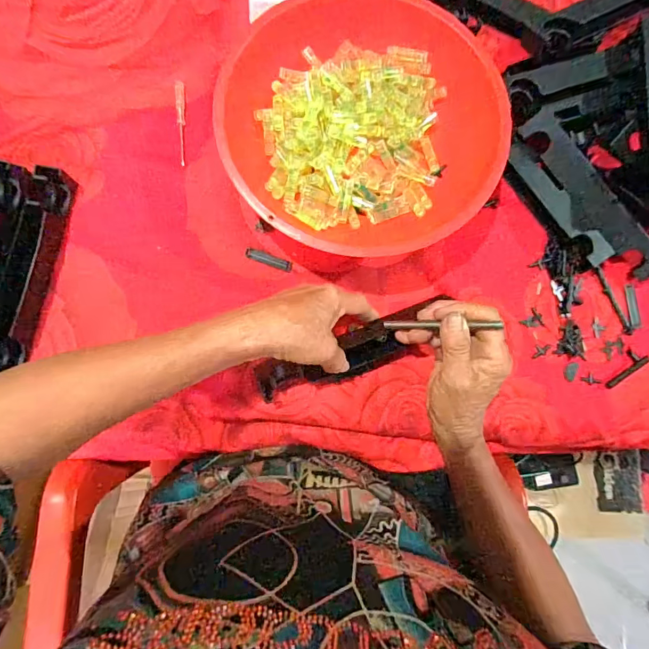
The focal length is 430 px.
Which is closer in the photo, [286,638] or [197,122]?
[286,638]

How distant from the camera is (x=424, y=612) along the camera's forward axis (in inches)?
9.26

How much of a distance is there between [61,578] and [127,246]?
11.73 inches

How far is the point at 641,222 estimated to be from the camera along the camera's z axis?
41.7cm

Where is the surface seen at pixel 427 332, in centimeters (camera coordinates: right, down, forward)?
(8.7, 0.6, 36.3)

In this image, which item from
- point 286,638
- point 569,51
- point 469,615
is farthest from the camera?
point 569,51

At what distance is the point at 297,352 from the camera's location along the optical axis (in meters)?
0.31

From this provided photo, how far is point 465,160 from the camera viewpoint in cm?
39.6

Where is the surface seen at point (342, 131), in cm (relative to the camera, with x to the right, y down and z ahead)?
(1.7, -18.7, 40.5)

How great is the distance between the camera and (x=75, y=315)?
388 millimetres

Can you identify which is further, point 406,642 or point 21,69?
point 21,69

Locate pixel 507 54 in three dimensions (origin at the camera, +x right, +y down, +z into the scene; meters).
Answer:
(0.197, -0.291, 0.447)

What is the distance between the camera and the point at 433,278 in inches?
16.70

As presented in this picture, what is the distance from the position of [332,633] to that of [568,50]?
53.8 cm

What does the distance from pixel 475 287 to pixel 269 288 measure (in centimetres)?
20.4

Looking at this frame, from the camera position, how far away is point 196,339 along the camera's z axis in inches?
10.67

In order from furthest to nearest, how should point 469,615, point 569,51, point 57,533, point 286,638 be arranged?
point 569,51 > point 57,533 > point 469,615 > point 286,638

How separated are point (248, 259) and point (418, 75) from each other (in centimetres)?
24.7

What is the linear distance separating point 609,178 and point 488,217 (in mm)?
119

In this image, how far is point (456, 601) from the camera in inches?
9.68

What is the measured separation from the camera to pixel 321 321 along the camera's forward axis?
0.32 meters

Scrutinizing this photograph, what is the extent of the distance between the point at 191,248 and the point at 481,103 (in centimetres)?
29.7
